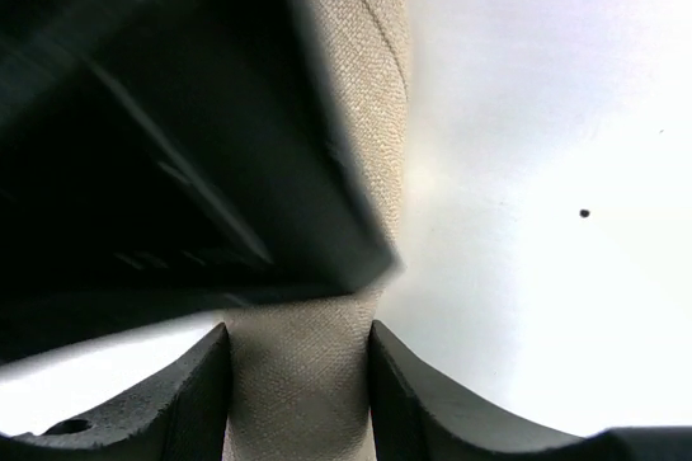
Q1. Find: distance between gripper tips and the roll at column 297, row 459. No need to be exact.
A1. Looks like 4 cm.

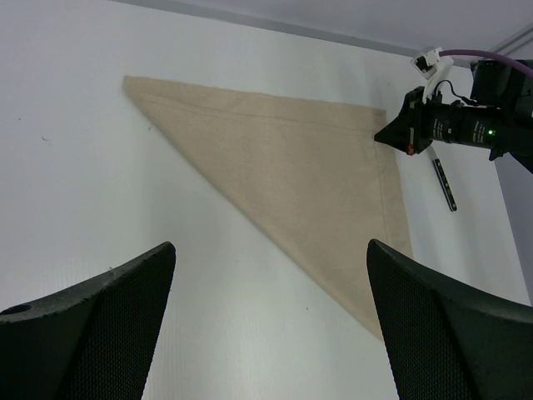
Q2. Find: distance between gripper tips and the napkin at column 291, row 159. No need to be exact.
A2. Looks like 41 cm.

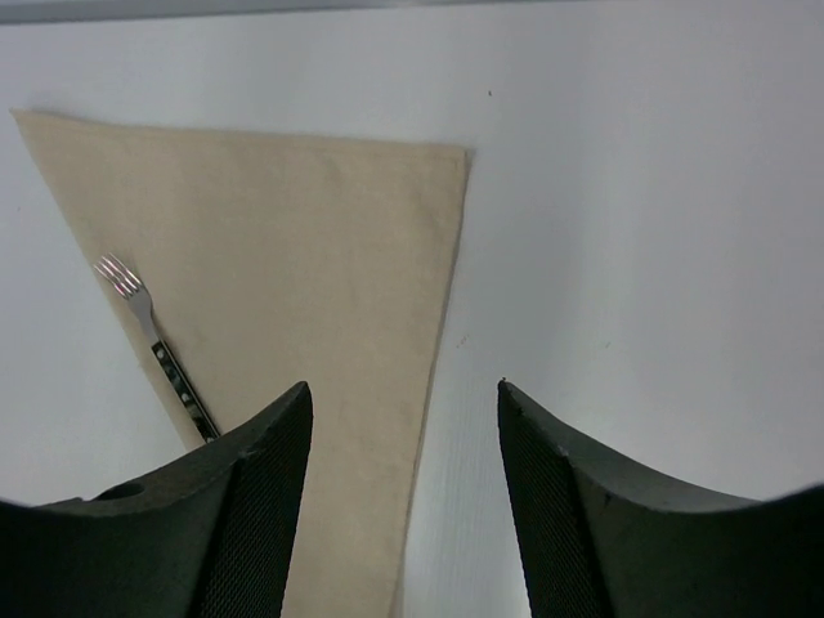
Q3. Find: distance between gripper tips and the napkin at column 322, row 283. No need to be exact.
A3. Looks like 30 cm.

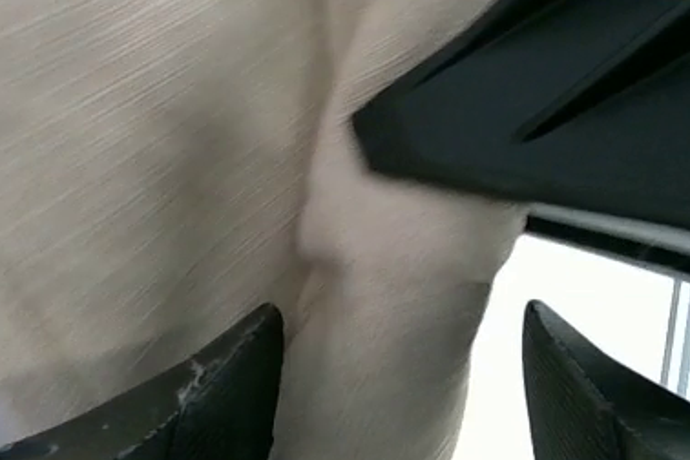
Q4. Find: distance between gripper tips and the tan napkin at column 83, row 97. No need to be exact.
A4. Looks like 7 cm.

